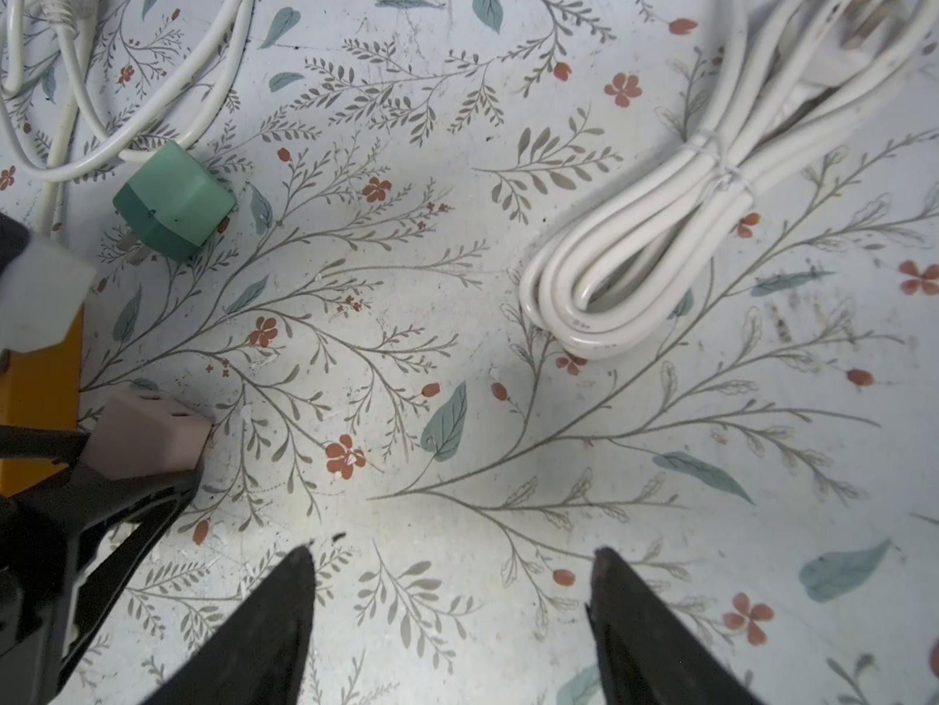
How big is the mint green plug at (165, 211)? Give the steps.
Actual span ≈ 4.7 cm
Endpoints: (139, 239), (205, 170)
Apparent span = √((205 − 139)² + (239 − 170)²) = 95 px
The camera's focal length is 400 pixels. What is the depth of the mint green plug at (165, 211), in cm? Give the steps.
Distance from the camera = focal length × actual span ÷ apparent span = 400 × 4.7 ÷ 95 = 19.8 cm
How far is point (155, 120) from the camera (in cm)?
25.7
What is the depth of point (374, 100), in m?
0.221
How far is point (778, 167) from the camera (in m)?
0.145
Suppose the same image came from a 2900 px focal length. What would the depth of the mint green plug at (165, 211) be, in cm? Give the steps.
Distance from the camera = focal length × actual span ÷ apparent span = 2900 × 4.7 ÷ 95 = 143.5 cm
